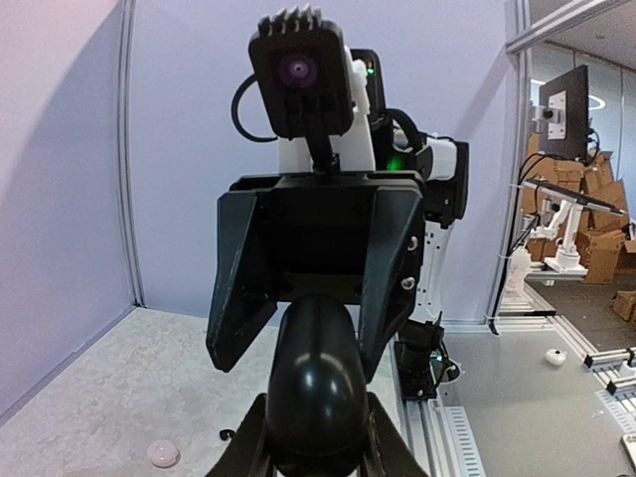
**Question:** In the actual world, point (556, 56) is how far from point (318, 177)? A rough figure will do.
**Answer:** about 465 cm

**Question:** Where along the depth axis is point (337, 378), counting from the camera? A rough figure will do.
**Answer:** about 8 cm

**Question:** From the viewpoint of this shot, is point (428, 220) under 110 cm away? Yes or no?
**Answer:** yes

